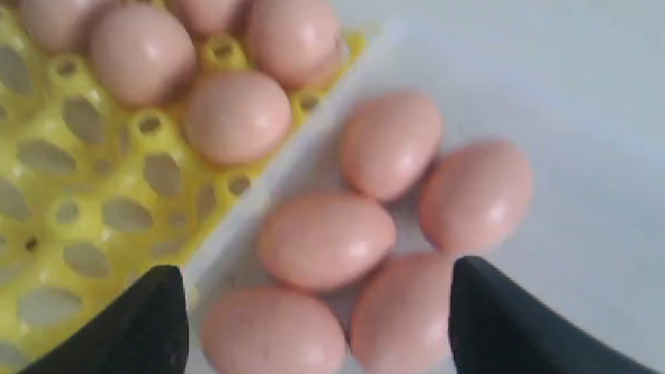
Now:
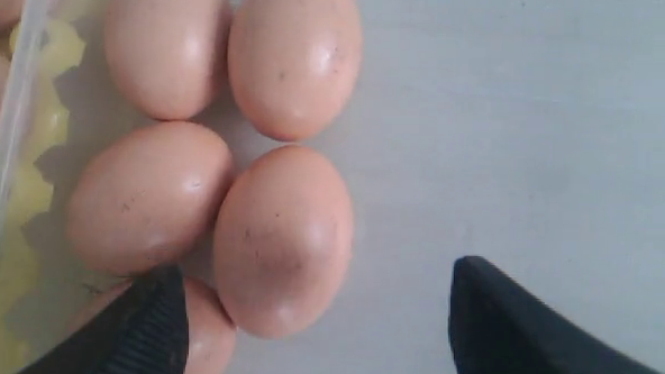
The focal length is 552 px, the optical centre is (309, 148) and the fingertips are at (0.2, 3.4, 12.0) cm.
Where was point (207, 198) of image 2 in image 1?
[367, 262]
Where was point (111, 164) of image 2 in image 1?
[314, 206]
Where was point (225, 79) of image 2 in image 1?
[419, 190]
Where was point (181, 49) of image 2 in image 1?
[402, 157]
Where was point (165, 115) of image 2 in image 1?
[368, 191]
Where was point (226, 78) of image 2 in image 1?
[421, 190]
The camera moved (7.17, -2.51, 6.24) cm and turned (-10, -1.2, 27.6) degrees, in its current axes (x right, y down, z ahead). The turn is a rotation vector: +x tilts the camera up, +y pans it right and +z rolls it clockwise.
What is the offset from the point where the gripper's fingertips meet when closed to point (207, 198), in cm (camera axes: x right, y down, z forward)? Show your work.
Same point in image 1: (367, 262)
Lens distortion: small
With the camera's turn undone = (367, 262) rotated by (10, 1.2, -27.6) degrees = (400, 126)
Disparity in x = 400 - 207 = 193 px
Pixels from centre = 400 - 309 = 91 px
Depth = (focal length * move right - pixels from centre * move ahead) / disparity = (552 * 7.17 - 91 * 6.24) / 193 = (3957.84 - 567.84) / 193 = 3390 / 193 = 17.6 cm
Right of the camera = (x - centre x) * depth / focal length = (207 - 309) * 17.6 / 552 = -3.3 cm
Down from the camera = (y - centre y) * depth / focal length = (198 - 148) * 17.6 / 552 = 1.6 cm
Offset = (right, down, depth) - fingertips = (-3.3, 1.6, 17.6) - (0.2, 3.4, 12.0) = (-3.5, -1.8, 5.6) cm
Would the fingertips close on that exact spot? no
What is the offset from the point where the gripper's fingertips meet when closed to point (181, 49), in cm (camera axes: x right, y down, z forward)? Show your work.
Same point in image 1: (402, 157)
Lens distortion: small
With the camera's turn undone = (402, 157) rotated by (10, 1.2, -27.6) degrees = (386, 15)
Disparity in x = 386 - 181 = 205 px
Pixels from centre = 386 - 309 = 77 px
Depth = (focal length * move right - pixels from centre * move ahead) / disparity = (552 * 7.17 - 77 * 6.24) / 205 = (3957.84 - 480.48) / 205 = 3477.36 / 205 = 17.0 cm
Right of the camera = (x - centre x) * depth / focal length = (181 - 309) * 17.0 / 552 = -3.9 cm
Down from the camera = (y - centre y) * depth / focal length = (49 - 148) * 17.0 / 552 = -3.0 cm
Offset = (right, down, depth) - fingertips = (-3.9, -3.0, 17.0) - (0.2, 3.4, 12.0) = (-4.1, -6.4, 5.0) cm
Would the fingertips close on that exact spot? no
